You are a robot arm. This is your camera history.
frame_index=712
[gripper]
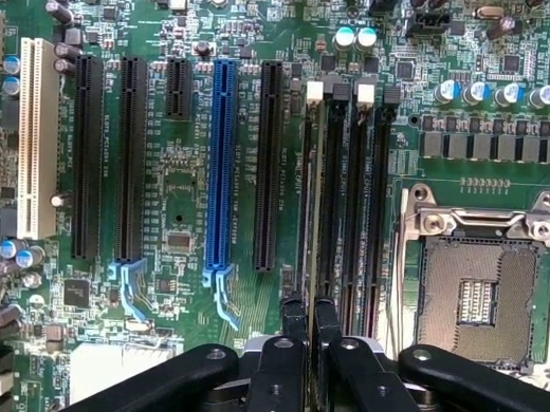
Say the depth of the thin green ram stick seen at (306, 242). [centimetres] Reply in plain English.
In this image, the depth of the thin green ram stick seen at (306, 242) is roughly 18.6cm.
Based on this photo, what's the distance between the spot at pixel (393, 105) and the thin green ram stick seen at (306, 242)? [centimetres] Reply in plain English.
The segment joining the spot at pixel (393, 105) and the thin green ram stick seen at (306, 242) has a length of 6.9cm.
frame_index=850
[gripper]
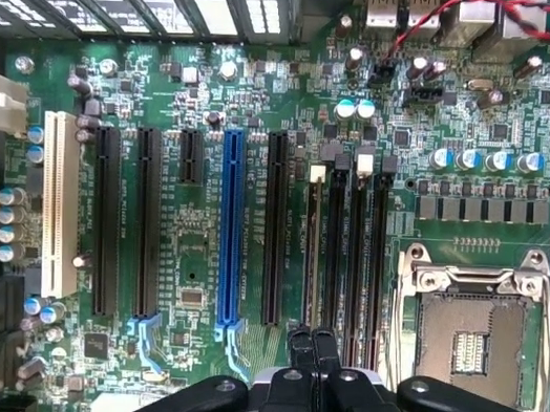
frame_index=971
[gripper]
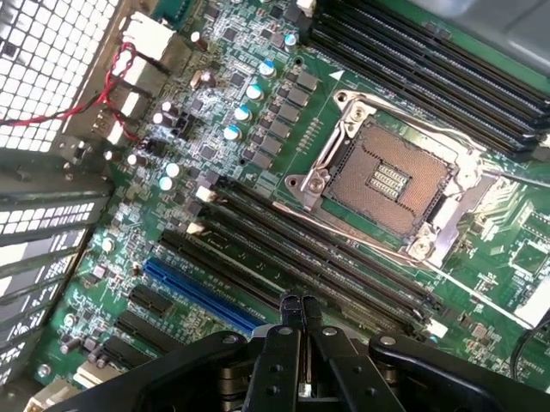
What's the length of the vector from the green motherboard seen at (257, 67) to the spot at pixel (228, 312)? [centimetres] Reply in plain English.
Going straight from the green motherboard seen at (257, 67) to the spot at pixel (228, 312) covers 14.5cm.
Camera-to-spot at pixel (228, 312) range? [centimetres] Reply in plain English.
The image puts the spot at pixel (228, 312) at a depth of 20.0cm.
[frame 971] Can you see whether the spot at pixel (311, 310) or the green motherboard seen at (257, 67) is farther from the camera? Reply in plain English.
Between the spot at pixel (311, 310) and the green motherboard seen at (257, 67), the greater distance from the camera belongs to the green motherboard seen at (257, 67).
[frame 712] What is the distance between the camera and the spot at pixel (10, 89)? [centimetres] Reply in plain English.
The range from the camera to the spot at pixel (10, 89) is 17.9cm.
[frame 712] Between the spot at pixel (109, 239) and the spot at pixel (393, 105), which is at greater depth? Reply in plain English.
Seen from the camera, of the spot at pixel (109, 239) and the spot at pixel (393, 105) the further one is the spot at pixel (109, 239).
